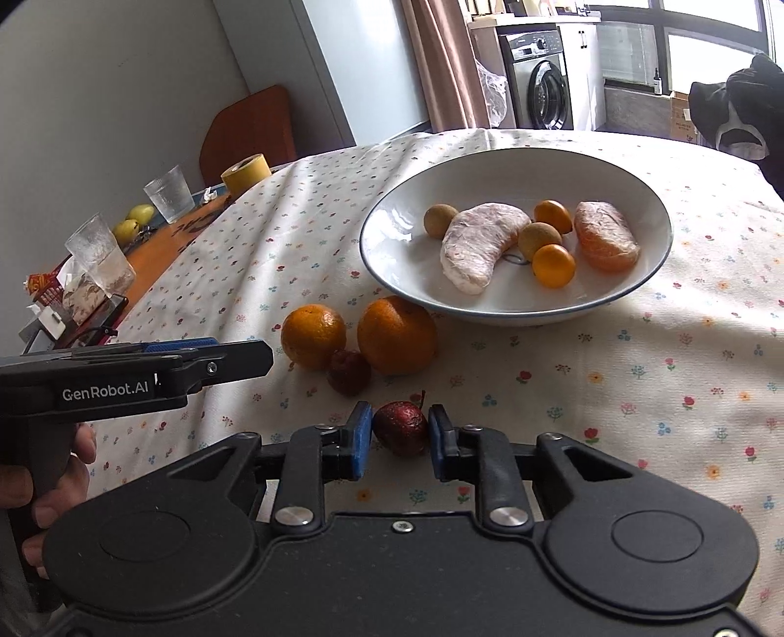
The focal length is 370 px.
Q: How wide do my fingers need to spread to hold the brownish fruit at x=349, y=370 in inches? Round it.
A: Approximately 1in.
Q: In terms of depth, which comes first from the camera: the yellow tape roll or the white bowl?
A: The nearer one is the white bowl.
